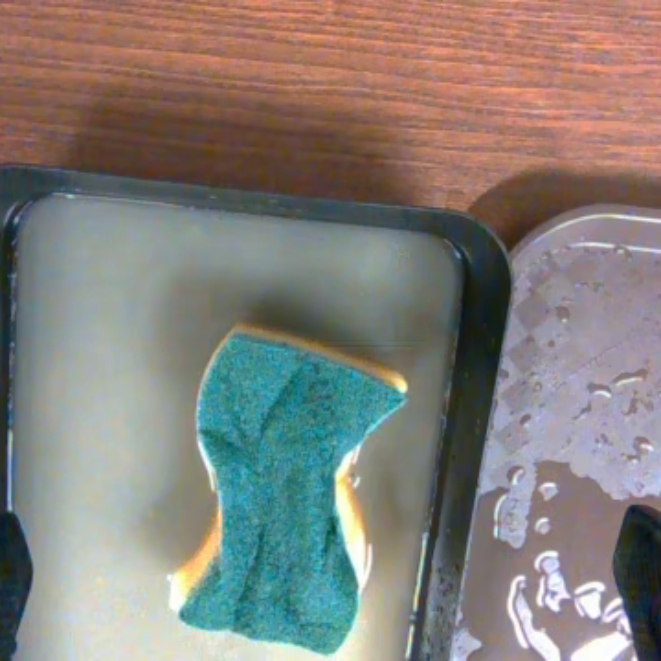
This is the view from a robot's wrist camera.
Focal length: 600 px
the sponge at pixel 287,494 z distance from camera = 8.6 inches
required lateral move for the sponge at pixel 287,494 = left
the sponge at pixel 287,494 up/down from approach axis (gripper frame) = down by 3.0 inches
